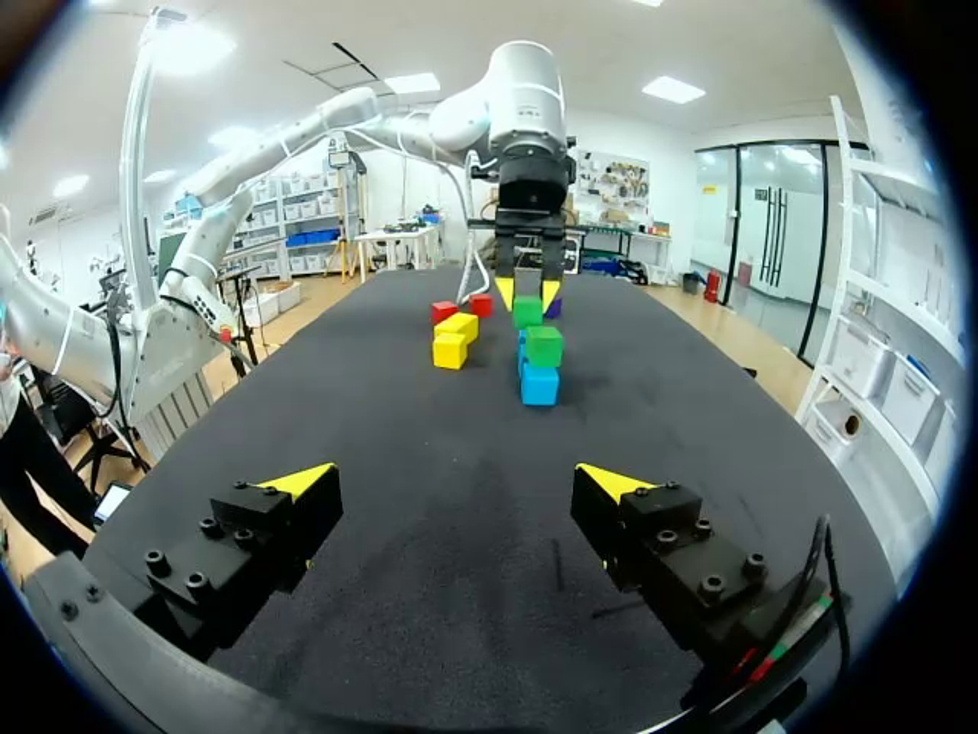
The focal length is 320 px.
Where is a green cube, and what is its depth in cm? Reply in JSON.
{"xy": [544, 343], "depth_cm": 28.9}
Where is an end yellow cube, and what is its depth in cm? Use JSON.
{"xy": [450, 347], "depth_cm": 35.2}
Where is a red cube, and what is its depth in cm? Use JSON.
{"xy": [480, 302], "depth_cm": 50.3}
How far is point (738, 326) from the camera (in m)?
2.66
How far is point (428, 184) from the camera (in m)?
3.97
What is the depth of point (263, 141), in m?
0.53
